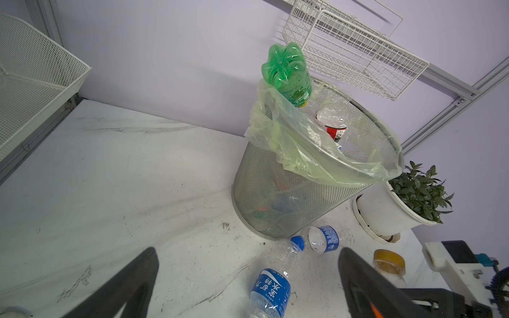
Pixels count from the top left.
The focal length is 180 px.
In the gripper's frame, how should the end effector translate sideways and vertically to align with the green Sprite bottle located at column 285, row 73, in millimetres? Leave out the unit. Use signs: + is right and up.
(52, 73)
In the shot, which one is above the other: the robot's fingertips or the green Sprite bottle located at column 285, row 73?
the green Sprite bottle located at column 285, row 73
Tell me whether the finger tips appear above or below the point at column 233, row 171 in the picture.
below
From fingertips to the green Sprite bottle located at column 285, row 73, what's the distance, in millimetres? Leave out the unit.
224
